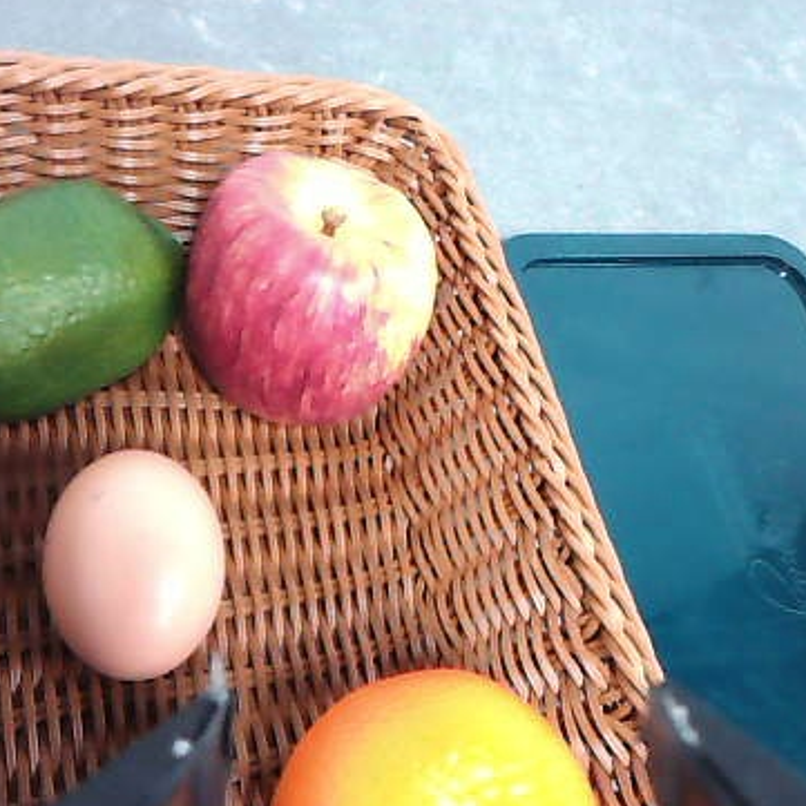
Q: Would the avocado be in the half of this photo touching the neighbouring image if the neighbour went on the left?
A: yes
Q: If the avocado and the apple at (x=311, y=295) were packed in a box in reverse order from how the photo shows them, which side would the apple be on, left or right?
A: left
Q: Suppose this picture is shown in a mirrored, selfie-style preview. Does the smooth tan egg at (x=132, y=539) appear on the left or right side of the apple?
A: right
